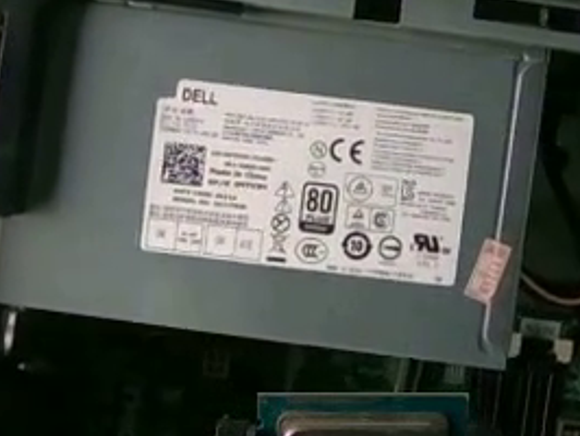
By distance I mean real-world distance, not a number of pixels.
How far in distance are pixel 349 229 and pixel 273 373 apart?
0.158 m

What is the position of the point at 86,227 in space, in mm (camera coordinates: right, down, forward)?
(-50, 2, 213)

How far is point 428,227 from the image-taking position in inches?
8.38

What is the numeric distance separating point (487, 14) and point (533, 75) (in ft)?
0.070

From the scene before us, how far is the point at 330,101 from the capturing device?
8.26 inches

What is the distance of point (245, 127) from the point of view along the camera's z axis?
0.210m

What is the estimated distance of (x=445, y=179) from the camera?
0.212 metres

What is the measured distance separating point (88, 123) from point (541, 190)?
0.220m

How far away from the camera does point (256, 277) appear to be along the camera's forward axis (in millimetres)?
214

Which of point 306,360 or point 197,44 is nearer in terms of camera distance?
point 197,44

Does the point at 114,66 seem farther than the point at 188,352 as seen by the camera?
No

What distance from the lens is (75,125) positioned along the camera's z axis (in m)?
0.210

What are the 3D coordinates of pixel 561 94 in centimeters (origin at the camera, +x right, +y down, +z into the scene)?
(11.5, -5.2, 35.9)

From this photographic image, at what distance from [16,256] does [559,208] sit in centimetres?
23.6

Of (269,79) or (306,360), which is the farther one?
(306,360)

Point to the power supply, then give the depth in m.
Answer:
[267, 168], 0.211 m

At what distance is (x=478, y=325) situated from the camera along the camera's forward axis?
0.215m

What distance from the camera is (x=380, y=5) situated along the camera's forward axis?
200 mm
